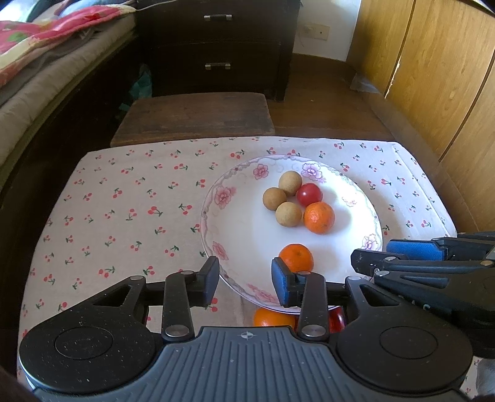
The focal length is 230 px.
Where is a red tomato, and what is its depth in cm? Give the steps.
Position in the image: (308, 194)
Opposite edges: (297, 198), (320, 189)
Size in the image = sqrt((320 - 297)**2 + (198 - 189)**2) = 25 px
Actual size ~ 2.8 cm
Depth = focal length * actual size / size in the image = 230 * 2.8 / 25 = 25.8 cm
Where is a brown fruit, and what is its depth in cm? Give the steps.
Position in the image: (274, 196)
Opposite edges: (264, 205), (282, 189)
Size in the image = sqrt((282 - 264)**2 + (205 - 189)**2) = 24 px
Actual size ~ 2.5 cm
Depth = focal length * actual size / size in the image = 230 * 2.5 / 24 = 24.0 cm
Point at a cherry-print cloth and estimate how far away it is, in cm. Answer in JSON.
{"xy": [124, 216], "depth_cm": 24.6}
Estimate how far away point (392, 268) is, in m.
0.109
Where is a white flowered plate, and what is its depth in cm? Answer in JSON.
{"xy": [239, 232], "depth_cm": 23.5}
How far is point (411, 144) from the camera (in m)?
0.722
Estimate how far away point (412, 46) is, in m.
0.548
